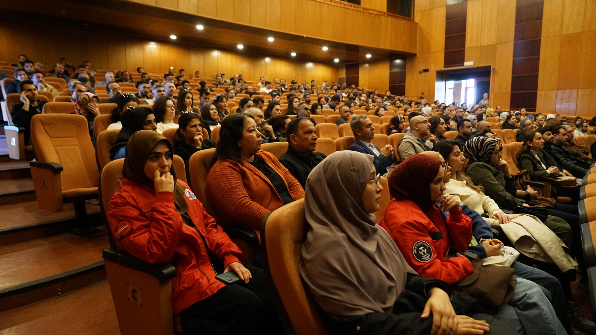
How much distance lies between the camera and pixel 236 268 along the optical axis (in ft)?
4.53

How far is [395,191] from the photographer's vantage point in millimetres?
1514

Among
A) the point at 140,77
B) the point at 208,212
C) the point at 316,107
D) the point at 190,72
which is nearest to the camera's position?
the point at 208,212

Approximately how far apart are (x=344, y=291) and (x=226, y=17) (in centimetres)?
855

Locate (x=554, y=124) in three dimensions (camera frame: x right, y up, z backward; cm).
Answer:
(297, 50, -419)

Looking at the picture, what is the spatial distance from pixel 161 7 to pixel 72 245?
6.48 metres

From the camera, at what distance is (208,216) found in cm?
160

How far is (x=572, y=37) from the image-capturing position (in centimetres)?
1009

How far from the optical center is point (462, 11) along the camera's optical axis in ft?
39.1

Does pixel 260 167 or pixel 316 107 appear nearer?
pixel 260 167

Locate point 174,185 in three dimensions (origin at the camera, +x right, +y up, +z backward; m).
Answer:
(-0.47, -0.07, -1.37)

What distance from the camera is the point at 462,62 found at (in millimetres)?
12062

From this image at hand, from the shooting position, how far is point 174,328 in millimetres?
1248

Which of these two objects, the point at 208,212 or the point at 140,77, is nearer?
the point at 208,212

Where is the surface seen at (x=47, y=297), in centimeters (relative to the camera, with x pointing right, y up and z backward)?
(-125, -65, -181)

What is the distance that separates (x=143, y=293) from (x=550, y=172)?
3.66m

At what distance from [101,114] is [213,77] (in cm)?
918

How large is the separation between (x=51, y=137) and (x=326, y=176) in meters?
2.38

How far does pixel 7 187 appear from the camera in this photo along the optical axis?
2973 millimetres

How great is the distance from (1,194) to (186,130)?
1.64 metres

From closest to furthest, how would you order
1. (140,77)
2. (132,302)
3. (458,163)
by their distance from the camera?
(132,302) → (458,163) → (140,77)

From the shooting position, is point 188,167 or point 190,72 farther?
point 190,72

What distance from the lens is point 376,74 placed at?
14.4m
